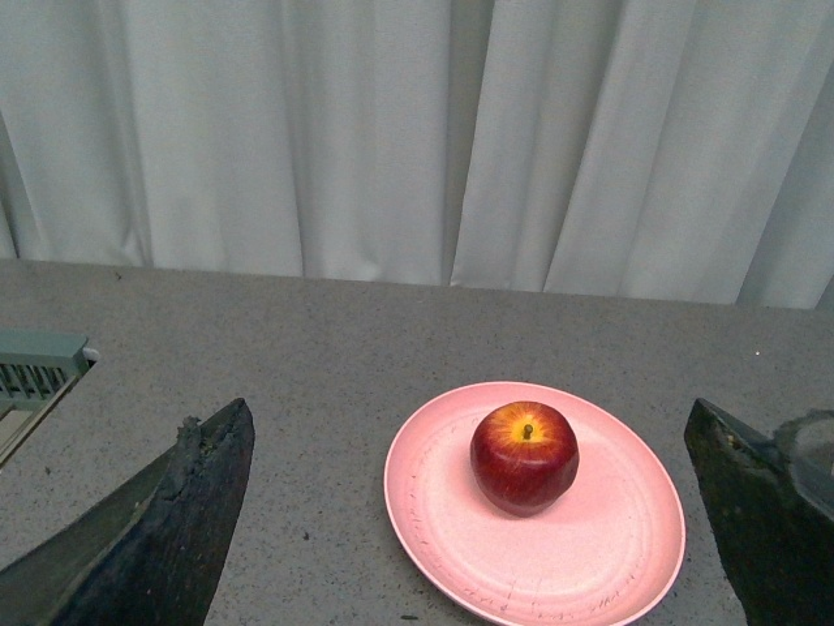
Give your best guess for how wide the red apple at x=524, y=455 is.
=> Just about 8.1 centimetres.
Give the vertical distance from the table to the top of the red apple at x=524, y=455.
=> Its top is 8.0 centimetres up.
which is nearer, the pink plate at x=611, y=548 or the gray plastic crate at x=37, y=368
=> I'd say the pink plate.
